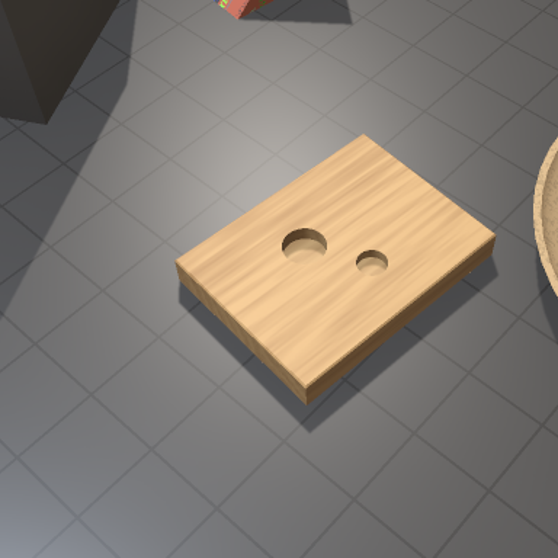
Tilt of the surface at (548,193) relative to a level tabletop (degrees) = 38
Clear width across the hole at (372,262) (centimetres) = 1
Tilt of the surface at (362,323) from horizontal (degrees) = 0
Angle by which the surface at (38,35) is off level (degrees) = 90
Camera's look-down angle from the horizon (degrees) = 54
